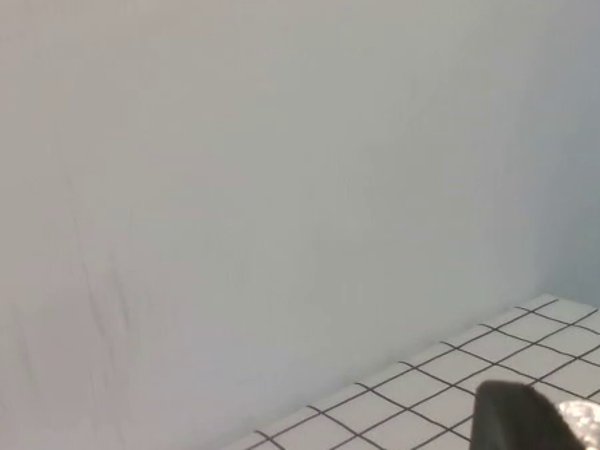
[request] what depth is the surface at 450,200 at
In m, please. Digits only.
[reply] 0.674
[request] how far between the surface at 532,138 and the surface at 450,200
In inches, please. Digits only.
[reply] 4.2
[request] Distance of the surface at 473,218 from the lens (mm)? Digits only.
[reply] 697
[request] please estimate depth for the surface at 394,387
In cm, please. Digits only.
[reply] 62.8
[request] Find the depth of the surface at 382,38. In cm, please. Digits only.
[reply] 59.1
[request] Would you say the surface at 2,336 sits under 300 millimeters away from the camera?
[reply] nope
